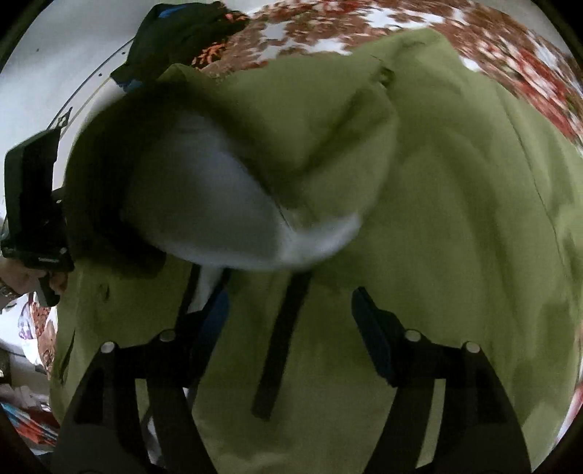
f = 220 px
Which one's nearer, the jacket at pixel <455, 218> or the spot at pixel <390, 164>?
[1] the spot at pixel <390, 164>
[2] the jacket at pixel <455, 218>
2
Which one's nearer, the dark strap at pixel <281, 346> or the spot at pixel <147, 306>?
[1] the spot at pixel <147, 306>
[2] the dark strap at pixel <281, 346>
2
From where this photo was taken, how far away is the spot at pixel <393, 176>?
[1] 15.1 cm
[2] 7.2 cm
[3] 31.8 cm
1
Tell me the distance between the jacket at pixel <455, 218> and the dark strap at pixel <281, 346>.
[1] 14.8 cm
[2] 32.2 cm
1
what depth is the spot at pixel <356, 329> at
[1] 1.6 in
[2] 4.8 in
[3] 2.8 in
2
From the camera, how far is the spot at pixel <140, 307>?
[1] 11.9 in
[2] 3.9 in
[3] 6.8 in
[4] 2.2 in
3
